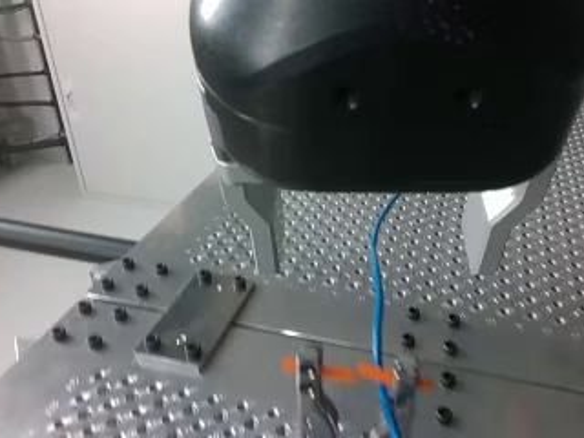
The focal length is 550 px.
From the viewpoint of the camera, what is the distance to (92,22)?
1689 mm

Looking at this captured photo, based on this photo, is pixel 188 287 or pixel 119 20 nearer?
pixel 188 287

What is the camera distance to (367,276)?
18.14 inches

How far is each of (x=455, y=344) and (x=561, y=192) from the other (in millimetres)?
287

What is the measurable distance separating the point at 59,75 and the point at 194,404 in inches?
67.22

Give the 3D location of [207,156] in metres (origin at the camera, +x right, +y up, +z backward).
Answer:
(-0.269, 0.200, -1.802)

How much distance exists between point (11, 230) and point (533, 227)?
0.53m

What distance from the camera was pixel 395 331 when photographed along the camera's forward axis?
40.2 cm

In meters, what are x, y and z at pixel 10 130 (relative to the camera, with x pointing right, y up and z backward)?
(-1.091, 0.342, -2.267)

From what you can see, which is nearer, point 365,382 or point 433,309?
point 365,382

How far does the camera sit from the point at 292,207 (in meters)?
0.57

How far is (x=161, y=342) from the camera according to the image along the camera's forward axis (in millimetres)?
393

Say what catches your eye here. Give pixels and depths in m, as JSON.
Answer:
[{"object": "orange-marked clip", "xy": [404, 376], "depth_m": 0.145}]

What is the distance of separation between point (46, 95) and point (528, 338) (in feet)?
7.13

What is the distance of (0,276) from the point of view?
1.70 metres

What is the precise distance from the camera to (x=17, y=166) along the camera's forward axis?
2297 millimetres

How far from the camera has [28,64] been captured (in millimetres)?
2144

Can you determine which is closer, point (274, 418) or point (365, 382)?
point (274, 418)
